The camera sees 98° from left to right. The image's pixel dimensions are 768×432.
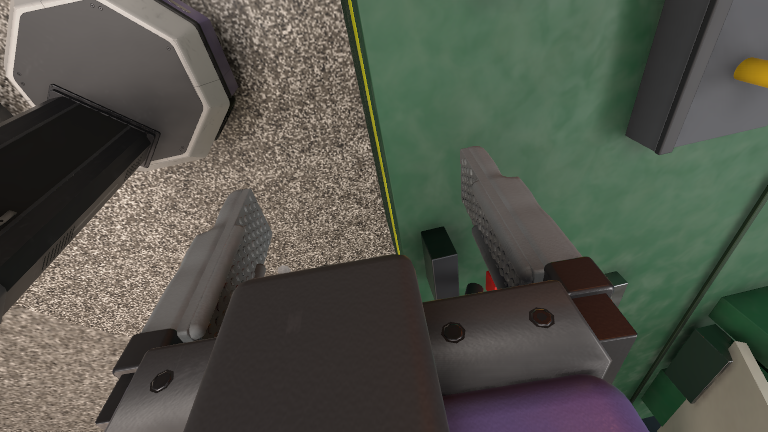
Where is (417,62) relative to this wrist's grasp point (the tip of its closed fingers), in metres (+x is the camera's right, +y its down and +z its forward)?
(0.045, -0.146, 0.181)

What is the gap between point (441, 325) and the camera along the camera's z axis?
0.069 meters

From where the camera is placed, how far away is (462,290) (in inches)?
22.38

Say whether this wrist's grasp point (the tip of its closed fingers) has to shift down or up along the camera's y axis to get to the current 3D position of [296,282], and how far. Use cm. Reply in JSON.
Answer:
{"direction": "down", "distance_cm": 2.2}

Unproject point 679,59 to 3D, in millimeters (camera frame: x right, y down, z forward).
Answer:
(300, -159, 339)

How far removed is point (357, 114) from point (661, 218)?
981 millimetres

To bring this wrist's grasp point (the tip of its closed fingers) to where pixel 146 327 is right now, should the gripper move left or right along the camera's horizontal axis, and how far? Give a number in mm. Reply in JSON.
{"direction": "left", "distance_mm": 56}

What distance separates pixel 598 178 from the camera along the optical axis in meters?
0.468

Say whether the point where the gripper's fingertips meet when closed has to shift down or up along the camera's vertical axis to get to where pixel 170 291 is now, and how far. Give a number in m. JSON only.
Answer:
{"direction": "down", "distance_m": 0.034}

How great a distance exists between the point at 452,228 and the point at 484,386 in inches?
16.89

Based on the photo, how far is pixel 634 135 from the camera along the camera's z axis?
0.415 meters

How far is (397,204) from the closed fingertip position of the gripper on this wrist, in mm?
284

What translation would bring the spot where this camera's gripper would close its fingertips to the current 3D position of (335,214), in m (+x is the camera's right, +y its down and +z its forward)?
(-0.209, 0.004, 1.351)

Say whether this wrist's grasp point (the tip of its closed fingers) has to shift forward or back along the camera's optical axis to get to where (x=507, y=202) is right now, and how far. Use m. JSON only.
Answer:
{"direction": "back", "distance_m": 0.046}

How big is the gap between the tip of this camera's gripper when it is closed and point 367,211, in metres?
1.371

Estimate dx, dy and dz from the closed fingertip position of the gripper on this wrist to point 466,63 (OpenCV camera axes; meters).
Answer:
(0.097, -0.148, 0.190)

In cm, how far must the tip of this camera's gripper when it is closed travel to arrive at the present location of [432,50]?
24.3

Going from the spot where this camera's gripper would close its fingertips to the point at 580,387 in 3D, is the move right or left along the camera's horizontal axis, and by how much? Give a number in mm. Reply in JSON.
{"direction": "right", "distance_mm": 44}

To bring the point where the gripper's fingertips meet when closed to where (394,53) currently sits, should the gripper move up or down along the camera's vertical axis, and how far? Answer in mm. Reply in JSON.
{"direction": "up", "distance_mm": 151}

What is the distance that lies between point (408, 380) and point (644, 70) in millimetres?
488
